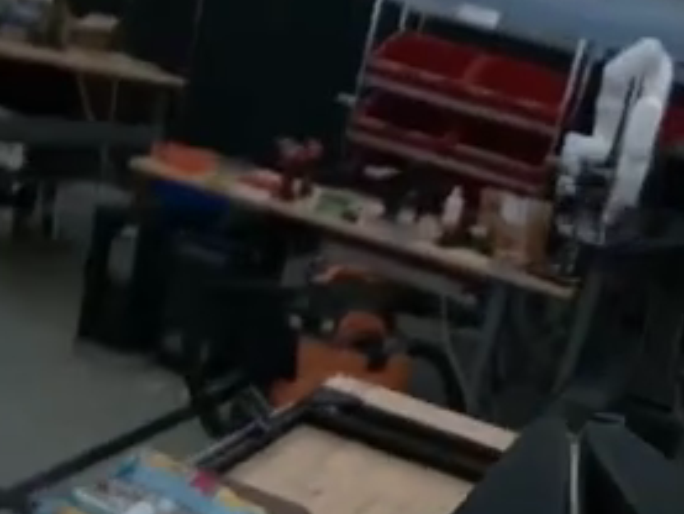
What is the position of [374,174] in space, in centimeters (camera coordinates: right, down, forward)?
(15.9, -37.2, 373.2)

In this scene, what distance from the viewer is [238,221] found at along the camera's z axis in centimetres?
337.1

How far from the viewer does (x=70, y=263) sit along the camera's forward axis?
4156 mm

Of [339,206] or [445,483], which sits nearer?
[445,483]

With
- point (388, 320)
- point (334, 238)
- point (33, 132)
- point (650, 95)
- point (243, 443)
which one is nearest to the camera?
point (243, 443)

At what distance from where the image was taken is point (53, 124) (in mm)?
3917

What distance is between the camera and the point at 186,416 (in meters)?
2.784

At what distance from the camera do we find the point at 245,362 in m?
2.774

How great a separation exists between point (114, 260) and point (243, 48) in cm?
175.6

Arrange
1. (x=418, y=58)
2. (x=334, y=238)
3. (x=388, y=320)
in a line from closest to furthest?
(x=388, y=320) → (x=334, y=238) → (x=418, y=58)

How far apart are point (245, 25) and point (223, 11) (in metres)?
0.146

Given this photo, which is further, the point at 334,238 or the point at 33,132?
the point at 33,132

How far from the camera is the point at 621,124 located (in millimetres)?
2558

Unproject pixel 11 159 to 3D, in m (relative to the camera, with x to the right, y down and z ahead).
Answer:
(-1.403, -0.411, 3.892)

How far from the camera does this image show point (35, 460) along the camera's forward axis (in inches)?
92.80

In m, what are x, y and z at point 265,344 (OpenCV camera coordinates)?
(-0.240, 0.293, 2.735)

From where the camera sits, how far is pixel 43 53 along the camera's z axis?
3.835m

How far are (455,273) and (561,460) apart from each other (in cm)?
291.1

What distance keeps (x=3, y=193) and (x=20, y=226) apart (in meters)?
0.508

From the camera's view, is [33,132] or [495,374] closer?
[495,374]

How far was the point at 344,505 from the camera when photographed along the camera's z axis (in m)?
0.767

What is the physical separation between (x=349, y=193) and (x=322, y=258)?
499mm

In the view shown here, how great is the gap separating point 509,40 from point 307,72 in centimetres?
108.8
